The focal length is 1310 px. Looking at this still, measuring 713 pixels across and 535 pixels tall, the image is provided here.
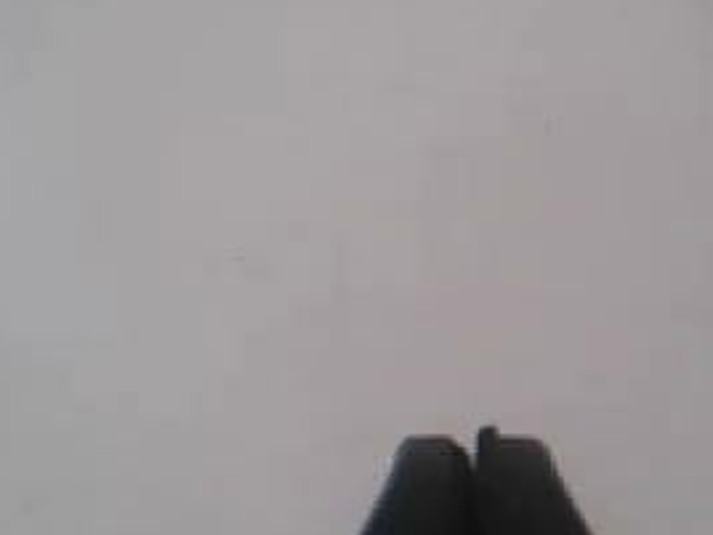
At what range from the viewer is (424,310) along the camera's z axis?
0.299 meters

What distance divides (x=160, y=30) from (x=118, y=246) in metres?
0.093

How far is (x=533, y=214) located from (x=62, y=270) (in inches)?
4.73

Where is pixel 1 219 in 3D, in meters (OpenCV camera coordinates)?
(-0.094, -0.013, 0.359)

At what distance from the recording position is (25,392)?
0.313m

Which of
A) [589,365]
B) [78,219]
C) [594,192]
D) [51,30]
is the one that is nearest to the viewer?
[589,365]

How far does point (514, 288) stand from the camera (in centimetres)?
29.7

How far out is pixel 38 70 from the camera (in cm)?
40.5

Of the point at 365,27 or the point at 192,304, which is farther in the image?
the point at 365,27

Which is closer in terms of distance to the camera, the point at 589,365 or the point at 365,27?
the point at 589,365

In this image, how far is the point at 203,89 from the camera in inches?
14.90

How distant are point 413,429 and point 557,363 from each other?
0.034 meters

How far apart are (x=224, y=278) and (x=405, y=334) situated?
5.2 cm

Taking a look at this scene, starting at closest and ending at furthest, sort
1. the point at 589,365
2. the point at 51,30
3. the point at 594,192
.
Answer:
the point at 589,365 < the point at 594,192 < the point at 51,30

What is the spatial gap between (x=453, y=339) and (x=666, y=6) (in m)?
0.128

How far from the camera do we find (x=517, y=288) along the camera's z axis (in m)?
0.297

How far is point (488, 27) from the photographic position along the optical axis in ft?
1.207

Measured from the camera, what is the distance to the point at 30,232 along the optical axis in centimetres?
35.1

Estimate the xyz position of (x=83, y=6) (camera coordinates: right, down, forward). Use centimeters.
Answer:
(-8.7, -8.4, 42.5)

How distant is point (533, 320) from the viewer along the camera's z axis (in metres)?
0.289

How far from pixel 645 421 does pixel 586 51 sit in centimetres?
12.5

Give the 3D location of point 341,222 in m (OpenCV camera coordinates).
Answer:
(-0.004, -0.011, 0.326)
